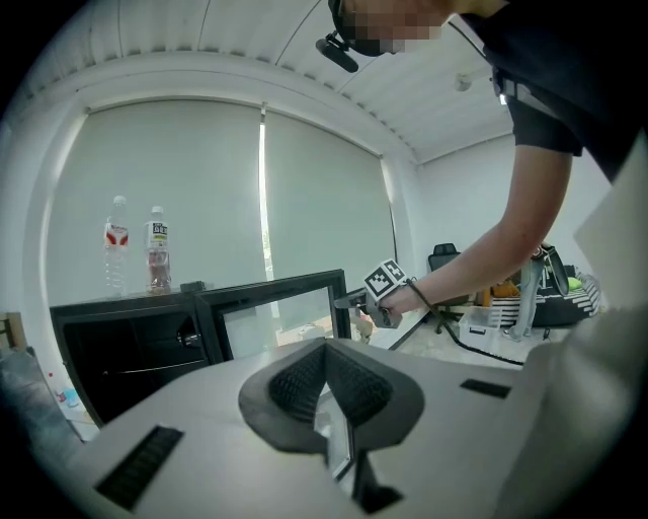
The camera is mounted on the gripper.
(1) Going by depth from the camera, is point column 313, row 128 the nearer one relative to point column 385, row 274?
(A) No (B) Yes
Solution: (A)
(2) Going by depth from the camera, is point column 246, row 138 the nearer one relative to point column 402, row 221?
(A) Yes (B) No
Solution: (A)
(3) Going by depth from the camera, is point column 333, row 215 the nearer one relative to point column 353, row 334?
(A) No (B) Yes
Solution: (A)
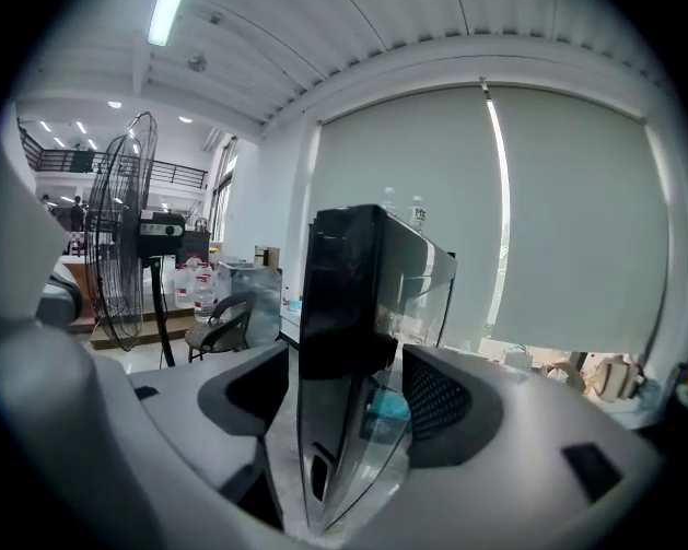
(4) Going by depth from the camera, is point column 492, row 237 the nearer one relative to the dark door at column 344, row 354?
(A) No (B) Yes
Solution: (A)
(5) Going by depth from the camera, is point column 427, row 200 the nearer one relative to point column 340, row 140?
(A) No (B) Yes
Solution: (B)
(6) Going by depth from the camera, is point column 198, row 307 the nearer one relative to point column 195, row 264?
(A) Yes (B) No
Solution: (A)
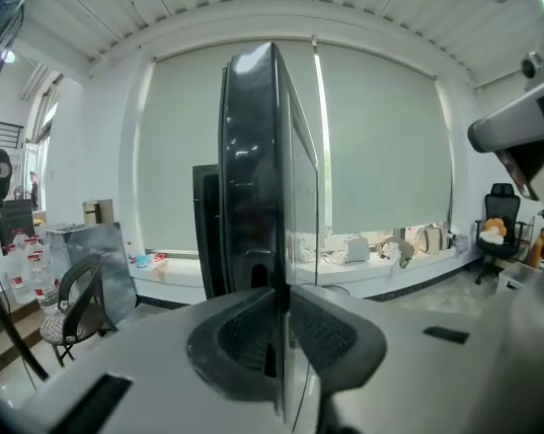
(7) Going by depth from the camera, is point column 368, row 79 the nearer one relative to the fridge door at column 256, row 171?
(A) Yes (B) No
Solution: (B)
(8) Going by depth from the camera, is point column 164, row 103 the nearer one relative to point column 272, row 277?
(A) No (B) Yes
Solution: (A)
